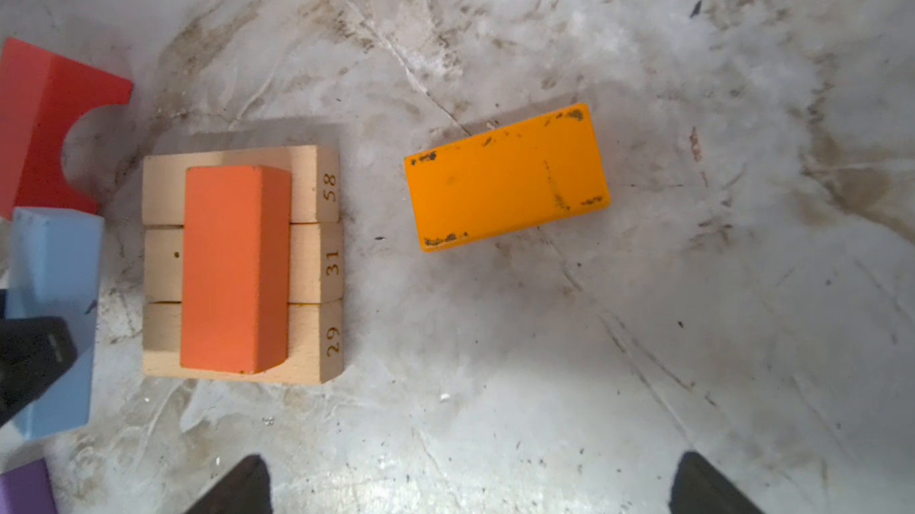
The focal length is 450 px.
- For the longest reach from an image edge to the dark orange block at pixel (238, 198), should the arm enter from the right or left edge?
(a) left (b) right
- b
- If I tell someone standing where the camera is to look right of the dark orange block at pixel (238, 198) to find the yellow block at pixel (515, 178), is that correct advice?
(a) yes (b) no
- a
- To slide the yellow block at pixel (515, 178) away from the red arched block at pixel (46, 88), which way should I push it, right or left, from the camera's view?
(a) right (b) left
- a
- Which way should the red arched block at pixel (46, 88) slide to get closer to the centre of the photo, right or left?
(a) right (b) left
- a
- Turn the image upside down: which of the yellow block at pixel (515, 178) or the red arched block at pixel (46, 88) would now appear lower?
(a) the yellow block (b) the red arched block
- b
